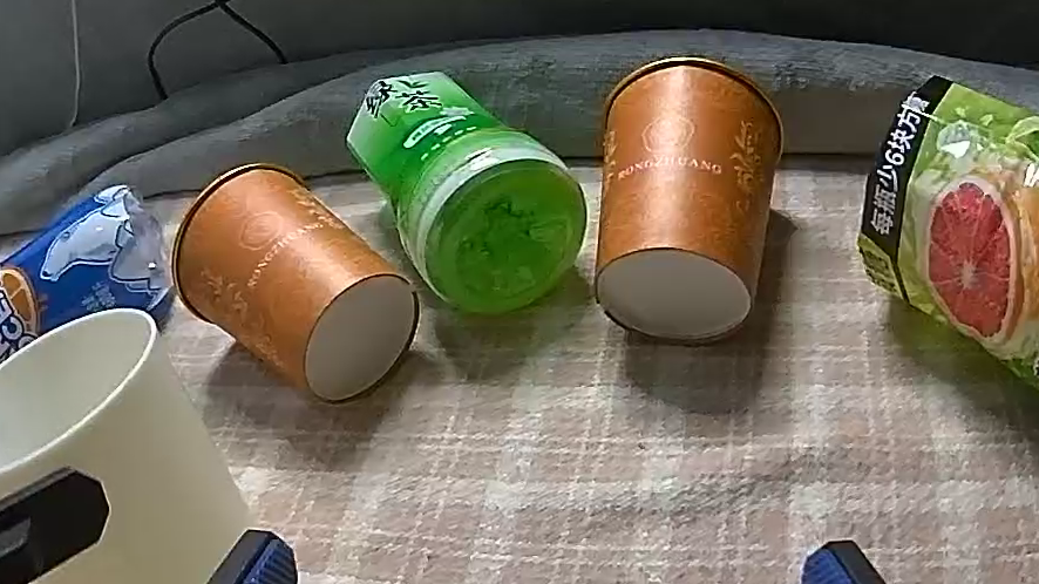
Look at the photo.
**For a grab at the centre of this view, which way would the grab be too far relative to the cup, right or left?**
left

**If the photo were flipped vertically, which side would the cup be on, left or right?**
right

